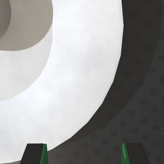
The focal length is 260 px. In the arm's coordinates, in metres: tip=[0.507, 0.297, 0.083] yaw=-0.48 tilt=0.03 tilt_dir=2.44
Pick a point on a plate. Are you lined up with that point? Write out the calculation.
Plate: pixel (29, 81)
Going straight down, the gripper lands at: (87, 78)
Gap right in the image ≈ -0.046 m
Gap up in the image ≈ -0.009 m
Image right, in the arm's axes = (cos(yaw), sin(yaw)) = (cos(-0.48), sin(-0.48)) = (0.887, -0.462)
Image up, in the arm's axes = (-sin(yaw), cos(yaw)) = (0.462, 0.887)
Move = gap right × image right + gap up × image up = -0.046 × (0.887, -0.462) + (-0.009) × (0.462, 0.887) = (-0.045, 0.013) m
New position = tip + move = (0.507, 0.297) + (-0.045, 0.013) = (0.462, 0.310) m
Distance to move = √((-0.045)² + 0.013²) = 0.047 m
Lined up (within 0.02 m)? 0.047 ≥ 0.02, so no
